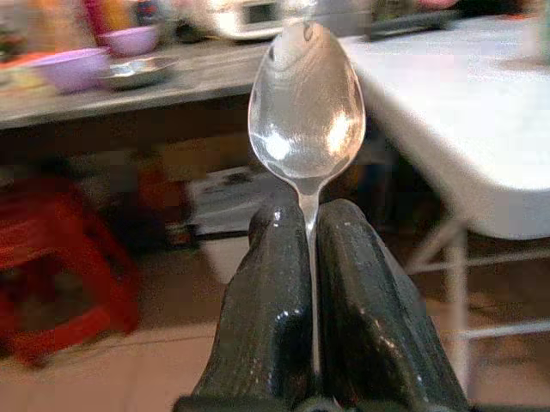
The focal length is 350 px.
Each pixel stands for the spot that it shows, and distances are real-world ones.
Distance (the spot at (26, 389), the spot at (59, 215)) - 494 millimeters
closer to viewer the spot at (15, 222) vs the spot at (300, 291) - the spot at (300, 291)
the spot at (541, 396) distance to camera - 789 millimeters
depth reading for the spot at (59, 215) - 870 millimeters
